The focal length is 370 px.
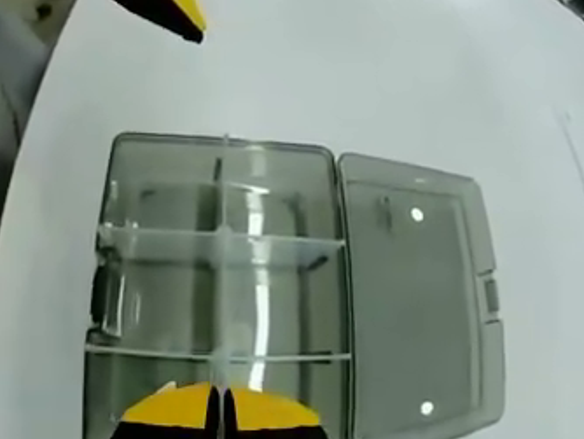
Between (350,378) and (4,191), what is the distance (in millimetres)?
255

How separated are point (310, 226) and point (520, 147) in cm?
26.0

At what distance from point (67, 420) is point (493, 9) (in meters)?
0.69

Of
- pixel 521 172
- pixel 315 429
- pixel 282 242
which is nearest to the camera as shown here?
pixel 315 429

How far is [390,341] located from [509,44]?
46.1 centimetres

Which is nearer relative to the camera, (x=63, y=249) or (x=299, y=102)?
(x=63, y=249)

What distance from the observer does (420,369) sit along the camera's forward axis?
0.18m

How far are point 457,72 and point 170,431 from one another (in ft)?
1.27

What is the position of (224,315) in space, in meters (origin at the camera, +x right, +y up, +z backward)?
(-0.036, -0.052, -0.194)

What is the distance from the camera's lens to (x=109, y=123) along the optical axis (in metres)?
0.22

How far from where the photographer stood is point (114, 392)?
0.16 meters

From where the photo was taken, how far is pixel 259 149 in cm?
18.8

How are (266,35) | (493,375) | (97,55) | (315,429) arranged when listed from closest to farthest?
1. (315,429)
2. (493,375)
3. (97,55)
4. (266,35)

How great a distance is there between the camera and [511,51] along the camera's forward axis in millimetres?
405

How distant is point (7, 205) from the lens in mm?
181

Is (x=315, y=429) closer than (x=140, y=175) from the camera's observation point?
Yes

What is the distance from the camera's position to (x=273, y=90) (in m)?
0.26

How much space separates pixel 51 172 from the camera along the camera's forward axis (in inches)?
7.70

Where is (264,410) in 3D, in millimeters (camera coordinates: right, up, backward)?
(-5, -49, -86)

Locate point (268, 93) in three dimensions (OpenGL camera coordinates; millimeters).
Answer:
(-15, 92, -259)

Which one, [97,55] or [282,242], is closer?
[282,242]

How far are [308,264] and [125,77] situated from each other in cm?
18.4

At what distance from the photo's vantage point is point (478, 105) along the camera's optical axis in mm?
325
